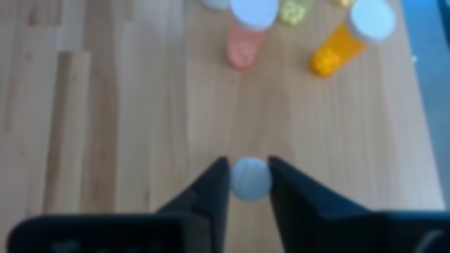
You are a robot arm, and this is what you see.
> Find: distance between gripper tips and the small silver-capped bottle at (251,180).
1.3 centimetres
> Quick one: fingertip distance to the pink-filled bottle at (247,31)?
7.7 centimetres
